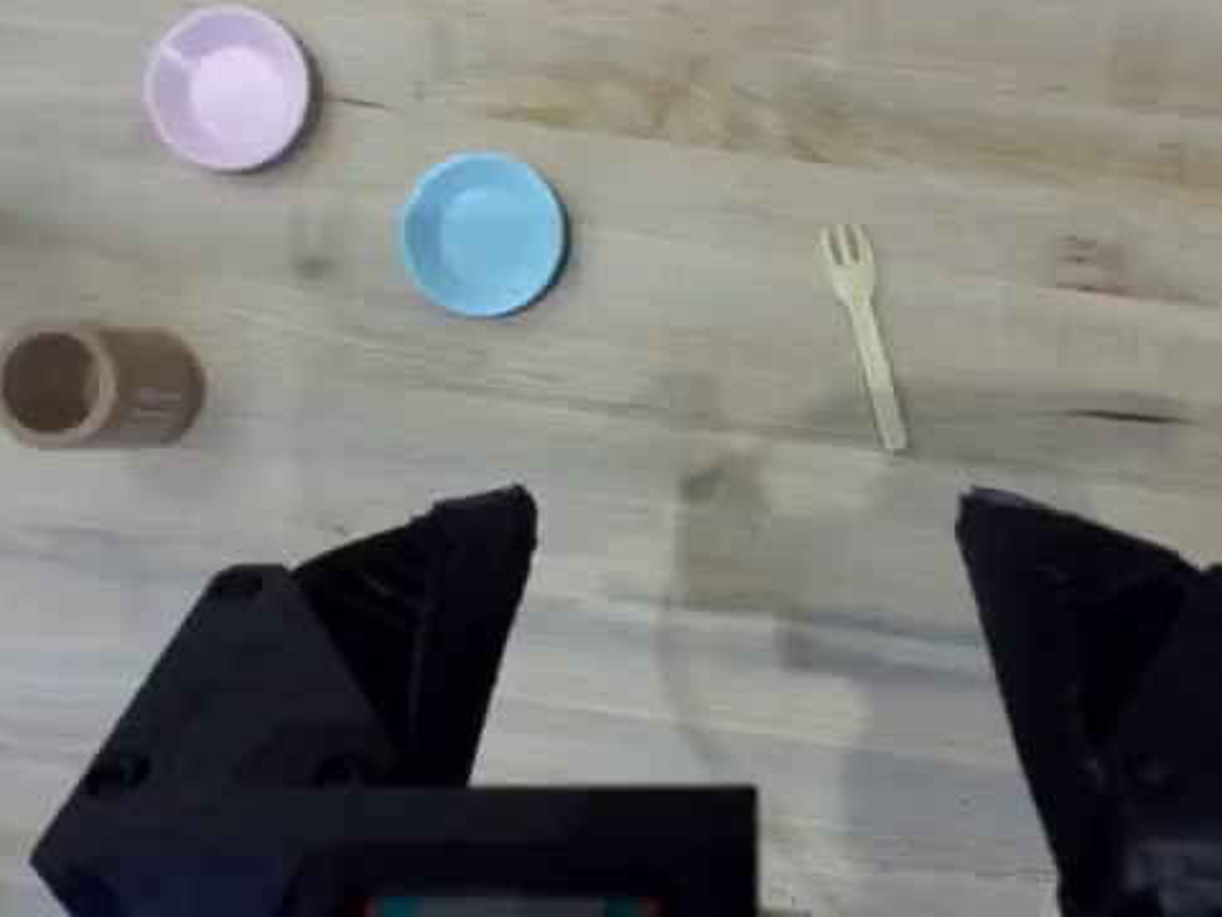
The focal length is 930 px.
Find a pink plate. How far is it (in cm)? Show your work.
Position in the image: (230, 77)
Endpoints: (146, 89), (309, 89)
Apparent size = 309 - 146 = 163 px
True size ≈ 7.9 cm
Depth = focal length · true size / apparent size = 930 · 7.9 / 163 = 45.1 cm
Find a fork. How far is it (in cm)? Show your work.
Position in the image: (846, 245)
Endpoints: (838, 225), (902, 448)
Apparent size = √((902 - 838)² + (448 - 225)²) = 232 px
True size ≈ 11.4 cm
Depth = focal length · true size / apparent size = 930 · 11.4 / 232 = 45.7 cm
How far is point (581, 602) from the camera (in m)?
0.46
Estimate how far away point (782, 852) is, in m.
0.46
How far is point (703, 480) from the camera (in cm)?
46.2
